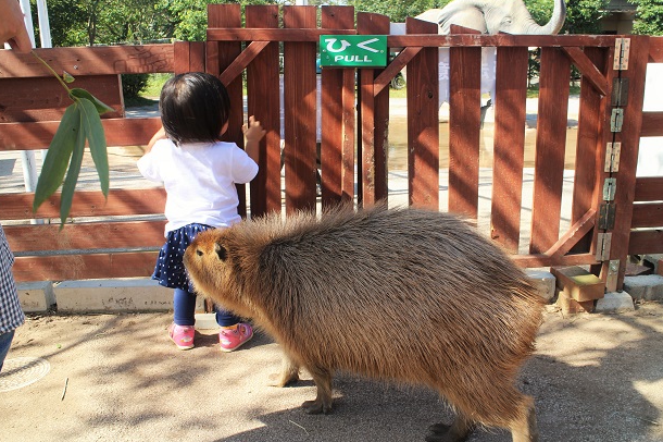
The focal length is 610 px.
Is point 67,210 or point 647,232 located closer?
point 67,210

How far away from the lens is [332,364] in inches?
111

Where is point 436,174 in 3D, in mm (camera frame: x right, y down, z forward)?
(698, -307, 4073)

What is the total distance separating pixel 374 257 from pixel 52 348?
2.22 metres

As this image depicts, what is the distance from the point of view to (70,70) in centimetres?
376

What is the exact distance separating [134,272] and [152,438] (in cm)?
149

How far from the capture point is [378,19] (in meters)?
3.79

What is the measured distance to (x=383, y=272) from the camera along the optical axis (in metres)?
2.71

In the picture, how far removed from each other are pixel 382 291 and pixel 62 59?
2.51m

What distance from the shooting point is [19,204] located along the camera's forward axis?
13.1ft

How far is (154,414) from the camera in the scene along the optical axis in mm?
3080

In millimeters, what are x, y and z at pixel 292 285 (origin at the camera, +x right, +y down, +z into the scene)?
(-177, 296, 2806)

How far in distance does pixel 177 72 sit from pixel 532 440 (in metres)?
2.85

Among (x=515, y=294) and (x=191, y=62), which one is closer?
(x=515, y=294)

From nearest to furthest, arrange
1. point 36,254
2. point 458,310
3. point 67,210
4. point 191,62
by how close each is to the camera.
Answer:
point 67,210, point 458,310, point 191,62, point 36,254

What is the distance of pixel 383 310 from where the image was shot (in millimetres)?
2647

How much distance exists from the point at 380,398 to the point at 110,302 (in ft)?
6.79

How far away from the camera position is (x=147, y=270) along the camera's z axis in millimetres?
4122

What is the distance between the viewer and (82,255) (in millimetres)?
4090

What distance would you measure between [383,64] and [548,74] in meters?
1.10

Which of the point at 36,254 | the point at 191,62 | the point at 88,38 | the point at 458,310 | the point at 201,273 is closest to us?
the point at 458,310

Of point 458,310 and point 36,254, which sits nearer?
point 458,310

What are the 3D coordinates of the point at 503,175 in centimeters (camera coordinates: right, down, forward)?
(115, -30, 409)
